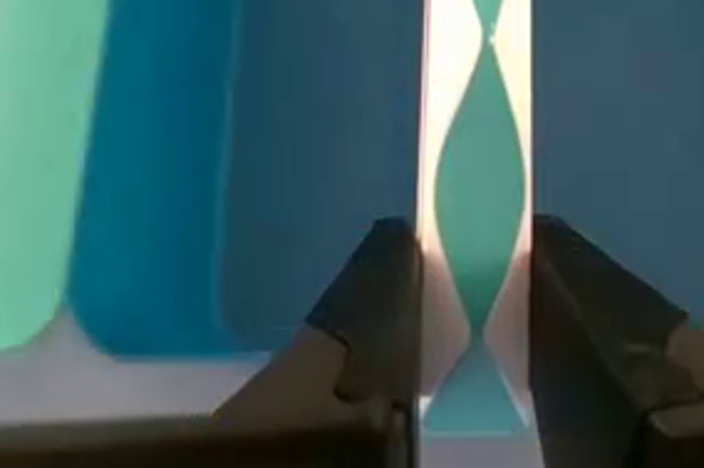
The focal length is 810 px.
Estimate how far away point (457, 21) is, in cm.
9.1
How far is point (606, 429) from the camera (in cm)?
7.1
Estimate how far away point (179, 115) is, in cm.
23.5
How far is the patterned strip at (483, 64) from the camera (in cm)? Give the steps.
Actual span ≈ 1.2 cm
Opposite edges: (425, 64), (529, 64)
Span in the image = 529 − 425 = 104 px
Depth = focal length × actual span ÷ span in the image = 810 × 1.2 ÷ 104 = 9.3 cm
